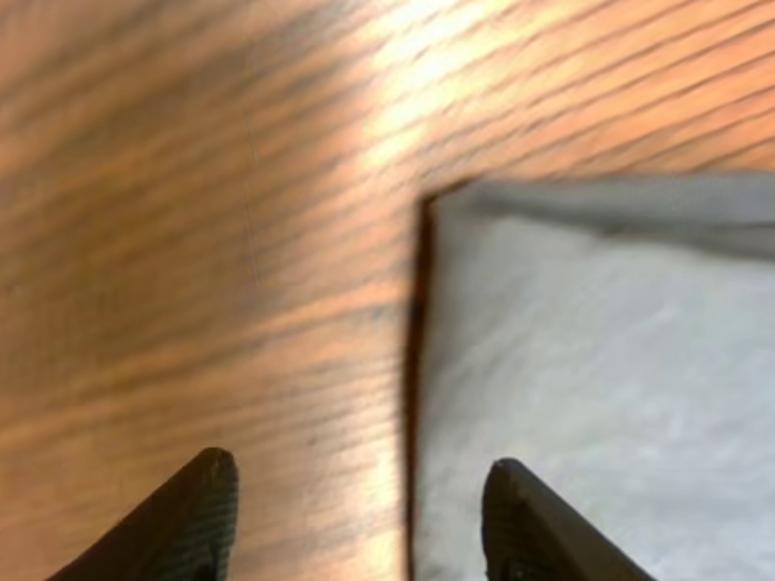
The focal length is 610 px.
### The grey cloth @ (x=695, y=328): how far in front of the fingers, along the direction the hand points in centimeters? Leave out the unit.
8.8

### To grab the grey cloth @ (x=695, y=328), do I steer left or right?
right

